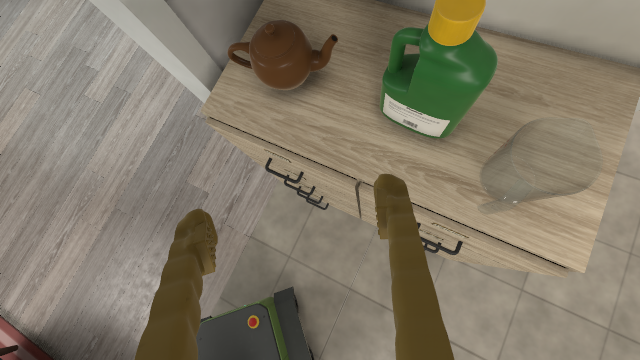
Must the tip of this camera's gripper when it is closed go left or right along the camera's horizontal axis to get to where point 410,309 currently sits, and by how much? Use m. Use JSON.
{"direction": "right", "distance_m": 0.039}

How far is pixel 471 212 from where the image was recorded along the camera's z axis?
0.55 m

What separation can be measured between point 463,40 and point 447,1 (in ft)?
0.17

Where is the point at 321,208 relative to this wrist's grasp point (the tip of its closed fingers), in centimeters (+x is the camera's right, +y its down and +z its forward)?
(2.2, 11.3, 111.2)

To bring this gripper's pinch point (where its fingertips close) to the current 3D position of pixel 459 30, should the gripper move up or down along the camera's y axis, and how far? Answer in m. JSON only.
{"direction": "up", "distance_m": 0.199}

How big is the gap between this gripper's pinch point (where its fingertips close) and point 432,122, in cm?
43.4

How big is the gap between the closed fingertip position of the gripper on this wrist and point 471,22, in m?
0.32

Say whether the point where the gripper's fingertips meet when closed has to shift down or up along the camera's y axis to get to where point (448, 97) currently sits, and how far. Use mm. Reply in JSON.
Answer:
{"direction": "up", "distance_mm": 146}

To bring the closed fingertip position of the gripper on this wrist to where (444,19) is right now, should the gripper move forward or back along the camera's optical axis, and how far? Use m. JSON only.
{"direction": "forward", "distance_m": 0.161}

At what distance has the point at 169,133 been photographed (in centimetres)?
166.9

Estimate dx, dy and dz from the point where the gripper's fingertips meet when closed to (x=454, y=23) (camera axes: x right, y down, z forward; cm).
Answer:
(17.4, -20.3, 15.9)

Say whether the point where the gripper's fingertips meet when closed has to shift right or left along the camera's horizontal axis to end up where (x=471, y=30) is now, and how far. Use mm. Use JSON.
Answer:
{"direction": "right", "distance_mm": 203}

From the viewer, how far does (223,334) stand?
1.13 metres

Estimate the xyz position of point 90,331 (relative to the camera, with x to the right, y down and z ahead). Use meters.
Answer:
(-1.199, 0.792, 1.462)

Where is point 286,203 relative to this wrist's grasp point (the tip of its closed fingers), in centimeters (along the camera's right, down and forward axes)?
(-16.0, 10.5, 128.7)

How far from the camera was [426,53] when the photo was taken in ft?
1.28

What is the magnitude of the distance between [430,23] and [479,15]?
0.06 m

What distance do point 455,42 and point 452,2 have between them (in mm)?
46

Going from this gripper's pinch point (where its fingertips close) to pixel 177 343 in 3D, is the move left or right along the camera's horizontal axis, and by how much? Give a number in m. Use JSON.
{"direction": "left", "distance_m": 0.024}

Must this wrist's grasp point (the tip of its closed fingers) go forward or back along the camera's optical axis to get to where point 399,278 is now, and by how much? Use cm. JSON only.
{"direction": "back", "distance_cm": 8.6}
